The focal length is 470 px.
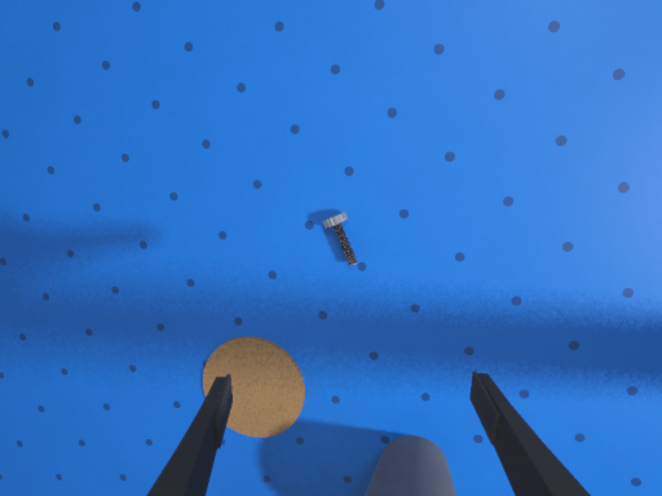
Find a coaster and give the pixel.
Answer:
[257, 385]

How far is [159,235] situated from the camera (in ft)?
1.30

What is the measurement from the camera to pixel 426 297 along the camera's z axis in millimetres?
358

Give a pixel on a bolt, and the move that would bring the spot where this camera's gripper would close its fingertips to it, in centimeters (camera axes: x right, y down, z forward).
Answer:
(341, 235), offset (0.1, -5.4, 19.9)

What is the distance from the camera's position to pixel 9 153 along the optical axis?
1.346ft

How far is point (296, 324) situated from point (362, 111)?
17.6 centimetres

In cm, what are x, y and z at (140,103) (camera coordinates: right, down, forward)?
(-15.4, -11.6, 37.7)

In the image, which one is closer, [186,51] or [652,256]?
[652,256]

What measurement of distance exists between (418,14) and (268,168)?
153mm

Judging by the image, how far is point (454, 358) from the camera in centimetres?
36.2

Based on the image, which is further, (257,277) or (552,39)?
(257,277)

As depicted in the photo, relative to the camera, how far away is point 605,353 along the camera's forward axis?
0.34 metres

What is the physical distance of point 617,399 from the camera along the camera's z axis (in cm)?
34.3

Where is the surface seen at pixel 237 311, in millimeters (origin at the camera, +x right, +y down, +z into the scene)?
(-79, 54, 393)

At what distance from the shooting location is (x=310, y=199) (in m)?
0.36

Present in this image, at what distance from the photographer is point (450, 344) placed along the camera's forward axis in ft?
1.18

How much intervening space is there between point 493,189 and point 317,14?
0.18 m

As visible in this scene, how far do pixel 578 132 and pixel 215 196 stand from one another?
0.27 metres

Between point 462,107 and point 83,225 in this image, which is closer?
point 462,107
